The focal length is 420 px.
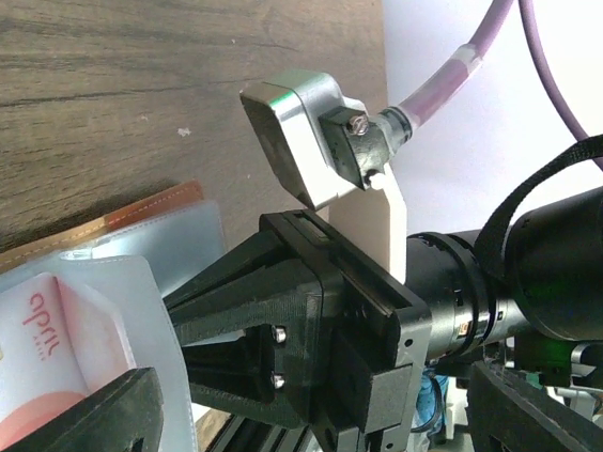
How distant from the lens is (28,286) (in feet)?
0.390

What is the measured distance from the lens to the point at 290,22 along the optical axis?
31.2 cm

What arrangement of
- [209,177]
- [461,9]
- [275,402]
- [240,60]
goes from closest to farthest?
1. [275,402]
2. [209,177]
3. [240,60]
4. [461,9]

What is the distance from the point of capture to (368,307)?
0.143 meters

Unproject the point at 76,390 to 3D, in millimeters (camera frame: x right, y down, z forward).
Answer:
(-68, 50, 126)

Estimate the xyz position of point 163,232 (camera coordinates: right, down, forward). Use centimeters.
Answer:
(-5.8, 0.3, 17.8)

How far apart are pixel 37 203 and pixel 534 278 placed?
0.176m

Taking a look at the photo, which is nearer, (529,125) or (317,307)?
(317,307)

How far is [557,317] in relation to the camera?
0.152 metres

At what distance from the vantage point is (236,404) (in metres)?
0.154

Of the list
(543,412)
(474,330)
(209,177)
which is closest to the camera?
(543,412)

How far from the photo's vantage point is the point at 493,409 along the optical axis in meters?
0.079

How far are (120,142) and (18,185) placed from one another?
0.147ft

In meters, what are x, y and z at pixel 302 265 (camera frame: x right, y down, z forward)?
(0.000, 0.014, 0.152)

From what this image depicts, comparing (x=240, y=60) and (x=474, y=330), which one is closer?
(x=474, y=330)

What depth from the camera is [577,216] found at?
0.468 ft

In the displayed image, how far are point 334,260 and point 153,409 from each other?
0.291 feet

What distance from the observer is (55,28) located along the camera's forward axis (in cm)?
14.3

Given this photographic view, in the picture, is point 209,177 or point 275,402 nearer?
point 275,402

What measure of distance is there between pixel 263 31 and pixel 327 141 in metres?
0.175

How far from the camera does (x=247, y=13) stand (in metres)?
0.256

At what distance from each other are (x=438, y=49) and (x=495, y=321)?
0.541 metres

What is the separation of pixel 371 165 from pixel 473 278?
0.080 m
